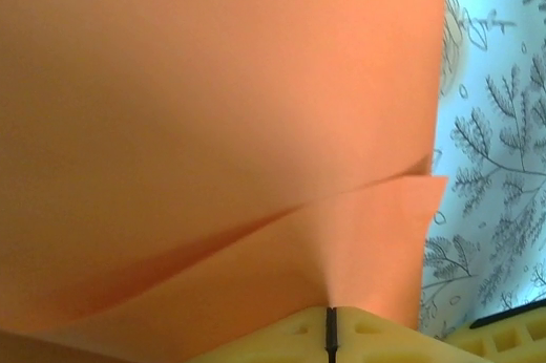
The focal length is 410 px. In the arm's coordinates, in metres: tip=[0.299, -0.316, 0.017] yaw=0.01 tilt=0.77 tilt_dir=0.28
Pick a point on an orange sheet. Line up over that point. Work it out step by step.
Orange sheet: pixel (211, 95)
Going straight down, the gripper lands at: (327, 322)
Gap right in the picture ≈ -0.024 m
Gap up in the picture ≈ 0.053 m
Picture right, in the arm's axes = (cos(yaw), sin(yaw)) = (cos(0.01), sin(0.01)) = (1.000, 0.010)
Picture up, in the arm's axes = (-sin(yaw), cos(yaw)) = (-0.010, 1.000)
Move = gap right × picture right + gap up × picture up = -0.024 × (1.000, 0.010) + 0.053 × (-0.010, 1.000) = (-0.025, 0.053) m
New position = tip + move = (0.299, -0.316) + (-0.025, 0.053) = (0.274, -0.263) m
Distance to move = √((-0.025)² + 0.053²) = 0.059 m
Lined up before moving (within 0.02 m)? 0.059 ≥ 0.02, so no
